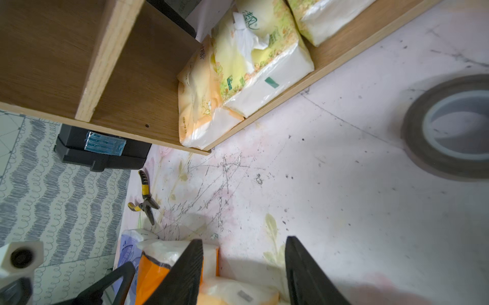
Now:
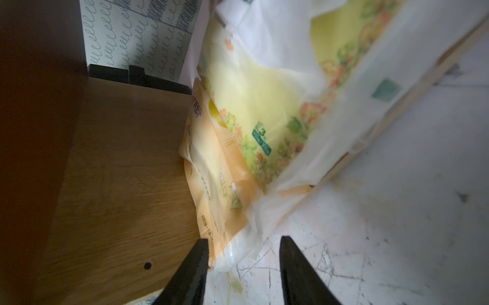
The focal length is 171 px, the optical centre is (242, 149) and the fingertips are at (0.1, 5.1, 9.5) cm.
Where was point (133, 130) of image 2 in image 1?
[149, 45]
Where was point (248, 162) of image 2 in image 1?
[220, 91]
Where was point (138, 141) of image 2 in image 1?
[151, 55]
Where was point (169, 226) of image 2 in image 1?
[161, 114]
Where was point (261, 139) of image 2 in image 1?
[229, 82]
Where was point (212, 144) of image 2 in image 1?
[205, 77]
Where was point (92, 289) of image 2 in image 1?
[119, 119]
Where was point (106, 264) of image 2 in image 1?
[126, 112]
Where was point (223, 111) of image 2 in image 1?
[218, 63]
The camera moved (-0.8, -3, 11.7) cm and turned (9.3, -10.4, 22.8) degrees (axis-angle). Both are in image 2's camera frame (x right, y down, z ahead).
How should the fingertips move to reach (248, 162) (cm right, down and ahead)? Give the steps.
Match in image 1: (220, 91)
Lens distortion: small, but non-square pixels can throw off triangulation
Estimated depth ~ 9.0 cm
Right of the camera = (x - centre x) * depth / focal length = (248 - 242) * 9.0 / 171 = 0.3 cm
Down from the camera = (y - centre y) * depth / focal length = (162 - 149) * 9.0 / 171 = 0.7 cm
Offset = (right, down, depth) - fingertips = (0.3, 0.7, 9.0) - (0.1, 5.1, 9.5) = (0.2, -4.4, -0.5) cm
Is that point where the fingertips would close? no
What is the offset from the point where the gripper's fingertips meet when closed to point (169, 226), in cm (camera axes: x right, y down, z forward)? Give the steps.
Match in image 1: (161, 114)
Lens distortion: small, but non-square pixels can throw off triangulation
Estimated depth ~ 15.1 cm
Right of the camera ~ -6.4 cm
Down from the camera ~ 6.4 cm
Offset = (right, down, depth) - fingertips = (-6.4, 6.4, 15.1) - (0.1, 5.1, 9.5) = (-6.5, 1.3, 5.6) cm
Is that point where the fingertips would close? no
